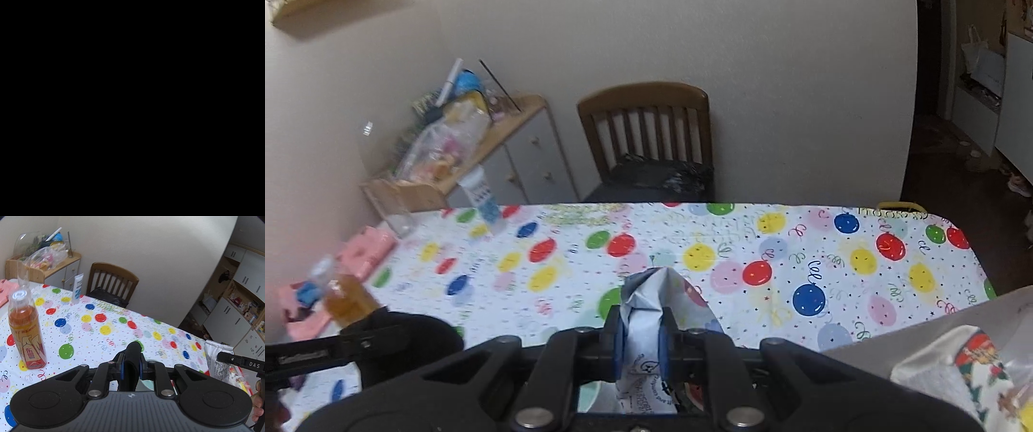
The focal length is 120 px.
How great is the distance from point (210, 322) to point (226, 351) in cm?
250.8

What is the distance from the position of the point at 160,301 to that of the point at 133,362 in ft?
3.956

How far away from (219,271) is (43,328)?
336.6cm

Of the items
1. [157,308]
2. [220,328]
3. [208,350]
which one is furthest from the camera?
[220,328]

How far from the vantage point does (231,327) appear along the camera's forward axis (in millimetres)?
1673

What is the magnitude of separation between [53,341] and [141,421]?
34.1 cm

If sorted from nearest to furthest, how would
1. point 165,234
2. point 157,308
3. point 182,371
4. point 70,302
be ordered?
point 182,371, point 70,302, point 165,234, point 157,308

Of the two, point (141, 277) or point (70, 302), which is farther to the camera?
point (141, 277)

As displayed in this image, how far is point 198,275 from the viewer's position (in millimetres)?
1059

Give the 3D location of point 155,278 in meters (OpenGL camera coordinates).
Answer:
(0.229, 0.452, -1.090)

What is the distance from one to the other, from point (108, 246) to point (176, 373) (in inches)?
43.31

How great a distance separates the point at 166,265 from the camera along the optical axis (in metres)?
1.013

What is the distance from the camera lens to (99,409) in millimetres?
46

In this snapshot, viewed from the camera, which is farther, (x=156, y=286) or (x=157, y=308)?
(x=157, y=308)

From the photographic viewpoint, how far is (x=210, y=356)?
21.8 centimetres

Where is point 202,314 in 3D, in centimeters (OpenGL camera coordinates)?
(164.7, 27.0, -252.1)

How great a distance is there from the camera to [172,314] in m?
1.353

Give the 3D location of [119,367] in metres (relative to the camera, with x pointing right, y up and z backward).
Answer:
(-0.010, -0.035, -0.102)

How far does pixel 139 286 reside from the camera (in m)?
1.141

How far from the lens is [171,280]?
1104 mm

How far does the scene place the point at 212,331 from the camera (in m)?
2.136

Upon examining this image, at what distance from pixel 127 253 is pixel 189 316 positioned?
2.368m

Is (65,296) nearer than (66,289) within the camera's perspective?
Yes
